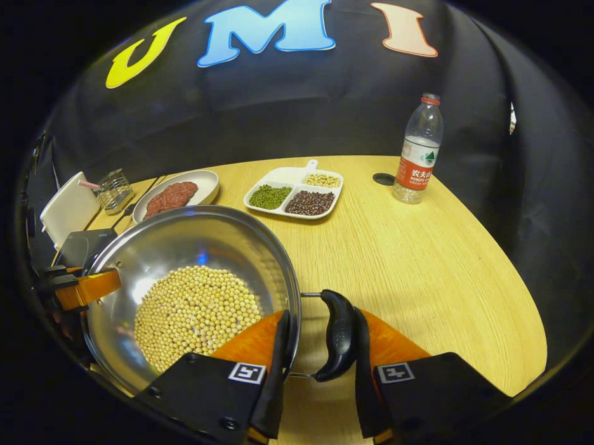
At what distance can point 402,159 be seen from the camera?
0.300 metres

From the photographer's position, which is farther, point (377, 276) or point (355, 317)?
point (377, 276)

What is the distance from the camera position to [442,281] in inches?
7.76

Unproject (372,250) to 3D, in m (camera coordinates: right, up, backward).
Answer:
(0.102, -0.043, -0.257)

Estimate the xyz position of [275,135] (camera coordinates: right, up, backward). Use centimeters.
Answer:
(-6.4, 26.6, -50.2)

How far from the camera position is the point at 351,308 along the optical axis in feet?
0.399

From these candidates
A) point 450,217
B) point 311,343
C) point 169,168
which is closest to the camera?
point 311,343

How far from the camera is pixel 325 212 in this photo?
1.034 ft

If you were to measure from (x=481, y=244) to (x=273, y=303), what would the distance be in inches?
12.86

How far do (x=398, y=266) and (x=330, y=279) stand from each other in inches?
3.52

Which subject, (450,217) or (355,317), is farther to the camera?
(450,217)

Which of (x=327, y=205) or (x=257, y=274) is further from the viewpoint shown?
(x=327, y=205)

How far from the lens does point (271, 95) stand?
426 mm

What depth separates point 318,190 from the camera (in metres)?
0.367

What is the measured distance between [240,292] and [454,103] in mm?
740

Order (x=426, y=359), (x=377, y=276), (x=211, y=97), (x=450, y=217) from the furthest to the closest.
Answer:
(x=211, y=97)
(x=450, y=217)
(x=377, y=276)
(x=426, y=359)

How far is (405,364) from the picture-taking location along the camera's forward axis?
0.055 metres

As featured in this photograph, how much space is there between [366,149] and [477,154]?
413mm

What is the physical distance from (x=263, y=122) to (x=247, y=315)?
504 mm

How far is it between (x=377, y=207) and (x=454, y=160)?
45.4 cm

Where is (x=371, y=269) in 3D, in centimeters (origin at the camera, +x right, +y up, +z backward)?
(9.2, -6.6, -23.3)

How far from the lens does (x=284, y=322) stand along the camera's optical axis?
0.384ft

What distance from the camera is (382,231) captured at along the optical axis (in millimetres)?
285
